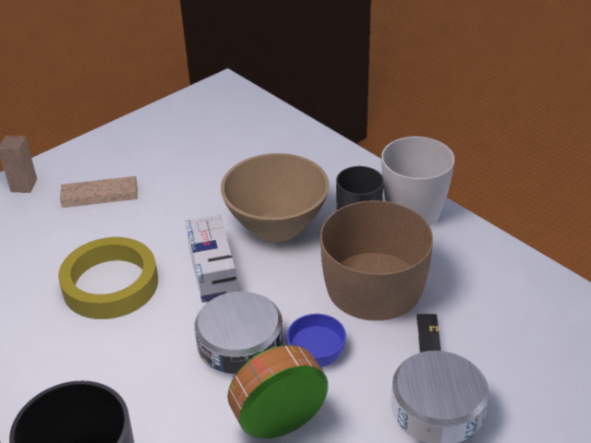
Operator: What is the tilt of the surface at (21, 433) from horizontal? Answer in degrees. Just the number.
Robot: 89
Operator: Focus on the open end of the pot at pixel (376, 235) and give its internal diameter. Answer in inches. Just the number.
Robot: 4
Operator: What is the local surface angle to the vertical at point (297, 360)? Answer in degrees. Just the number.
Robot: 65
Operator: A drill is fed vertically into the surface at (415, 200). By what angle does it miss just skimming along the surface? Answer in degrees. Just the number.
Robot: 6
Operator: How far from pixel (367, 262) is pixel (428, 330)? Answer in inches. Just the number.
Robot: 5
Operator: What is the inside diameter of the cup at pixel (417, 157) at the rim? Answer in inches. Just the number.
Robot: 3
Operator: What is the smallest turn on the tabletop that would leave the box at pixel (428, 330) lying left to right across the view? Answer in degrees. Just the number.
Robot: 88
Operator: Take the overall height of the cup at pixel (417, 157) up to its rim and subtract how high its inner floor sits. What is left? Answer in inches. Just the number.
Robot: 3
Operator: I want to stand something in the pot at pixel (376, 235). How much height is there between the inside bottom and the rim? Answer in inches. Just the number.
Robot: 3
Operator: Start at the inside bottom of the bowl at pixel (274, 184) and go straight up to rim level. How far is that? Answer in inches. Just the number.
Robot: 2
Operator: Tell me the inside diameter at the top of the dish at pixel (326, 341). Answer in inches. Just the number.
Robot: 2
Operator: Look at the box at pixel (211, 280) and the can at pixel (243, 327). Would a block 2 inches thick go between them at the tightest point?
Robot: No.
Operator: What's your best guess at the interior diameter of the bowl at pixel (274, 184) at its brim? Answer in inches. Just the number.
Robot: 4
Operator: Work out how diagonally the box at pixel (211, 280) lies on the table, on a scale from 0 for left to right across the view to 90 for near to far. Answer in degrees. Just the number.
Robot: 76
